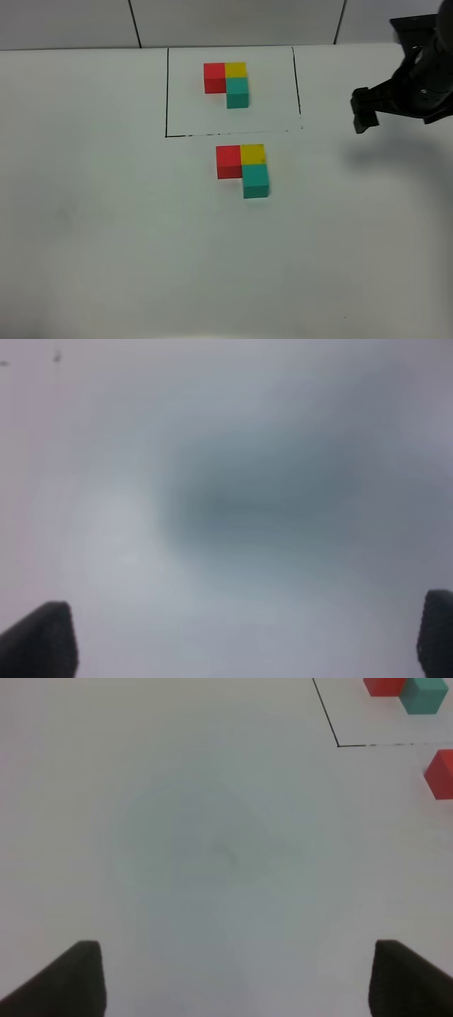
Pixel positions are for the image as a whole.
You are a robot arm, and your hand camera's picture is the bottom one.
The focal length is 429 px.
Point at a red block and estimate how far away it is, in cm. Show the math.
Position in the image: (441, 773)
Edges: (438, 750), (438, 800)
Apparent span = 800 - 750 = 50 px
Real span: about 5.0 cm
Distance = focal length * real span / apparent span = 429 * 5.0 / 50 = 42.9 cm
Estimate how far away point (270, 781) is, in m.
0.45
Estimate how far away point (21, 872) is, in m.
0.38
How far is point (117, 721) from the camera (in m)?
0.50
